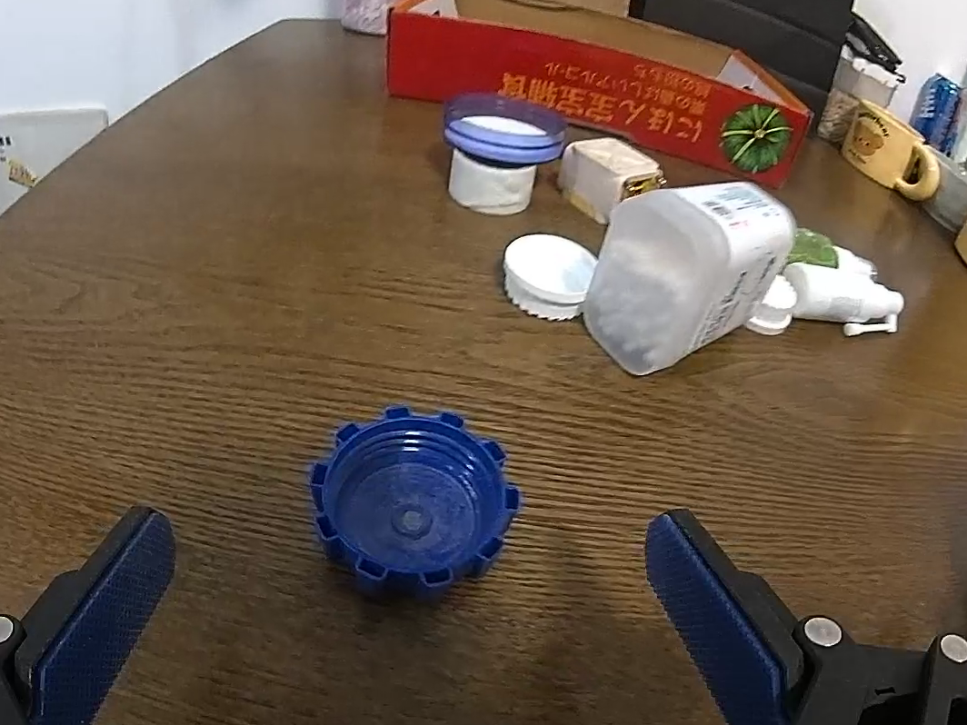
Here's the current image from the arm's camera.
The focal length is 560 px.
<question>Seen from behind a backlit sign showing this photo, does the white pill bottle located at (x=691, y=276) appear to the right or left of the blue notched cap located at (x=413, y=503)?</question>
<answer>left</answer>
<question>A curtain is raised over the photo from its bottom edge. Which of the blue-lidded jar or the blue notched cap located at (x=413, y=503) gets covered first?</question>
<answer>the blue notched cap</answer>
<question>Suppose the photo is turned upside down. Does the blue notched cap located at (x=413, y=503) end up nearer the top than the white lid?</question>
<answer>yes</answer>
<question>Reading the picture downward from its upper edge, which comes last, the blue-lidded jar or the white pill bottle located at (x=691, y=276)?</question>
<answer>the white pill bottle</answer>
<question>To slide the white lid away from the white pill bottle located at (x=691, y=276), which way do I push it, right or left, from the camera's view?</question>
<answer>left</answer>
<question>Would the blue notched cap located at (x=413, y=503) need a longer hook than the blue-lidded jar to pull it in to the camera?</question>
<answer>no</answer>
